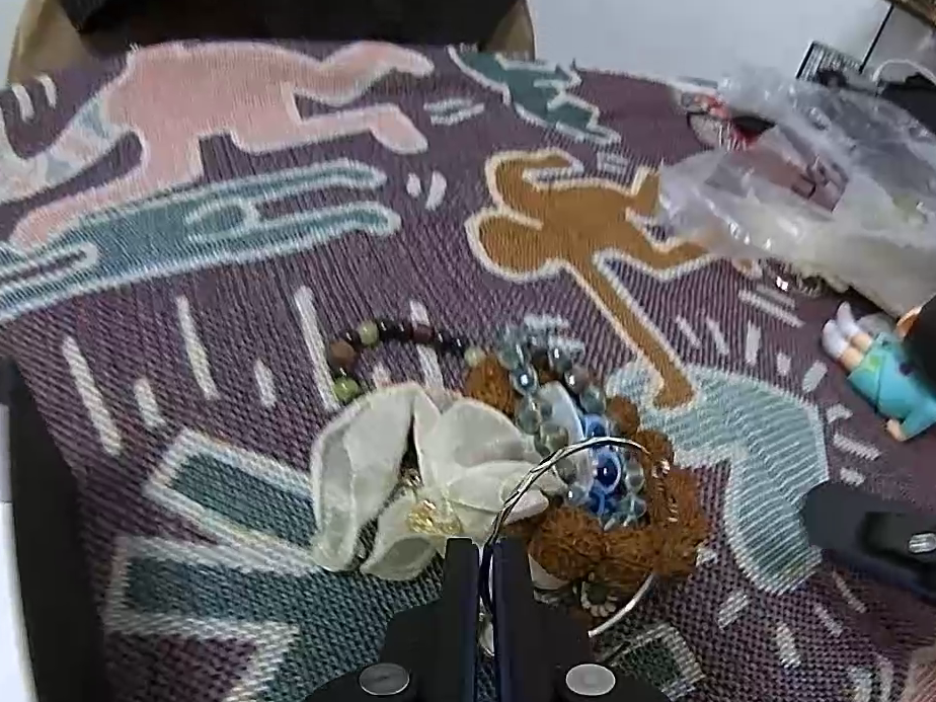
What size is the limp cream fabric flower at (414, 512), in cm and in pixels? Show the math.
Actual size ~ 5.7 cm
Edges: (404, 579), (433, 392)
Size in the image = sqrt((433 - 404)**2 + (579 - 392)**2) = 189 px
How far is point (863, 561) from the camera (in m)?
0.14
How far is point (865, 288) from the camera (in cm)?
28.5
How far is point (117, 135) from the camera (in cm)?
28.5
